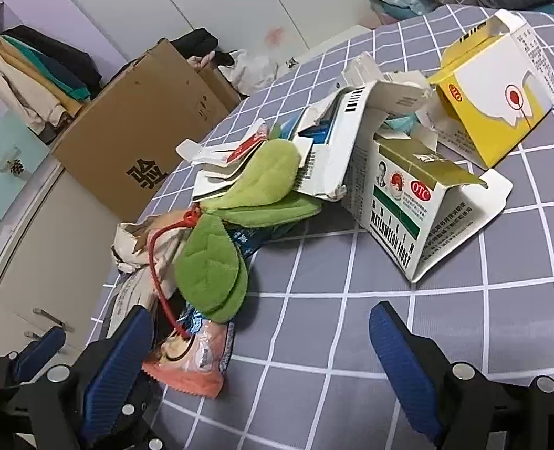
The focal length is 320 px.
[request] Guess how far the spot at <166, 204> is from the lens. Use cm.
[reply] Approx. 32.8 cm
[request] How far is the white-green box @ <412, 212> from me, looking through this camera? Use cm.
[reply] Approx. 12.1 cm
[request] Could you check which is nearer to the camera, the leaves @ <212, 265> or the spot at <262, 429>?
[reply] The spot at <262, 429>
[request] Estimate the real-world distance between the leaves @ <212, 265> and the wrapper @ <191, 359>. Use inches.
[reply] Approx. 2.0 in
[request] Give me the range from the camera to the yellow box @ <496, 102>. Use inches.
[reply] Approx. 5.3 in
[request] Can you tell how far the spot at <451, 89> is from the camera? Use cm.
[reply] Approx. 13.5 cm
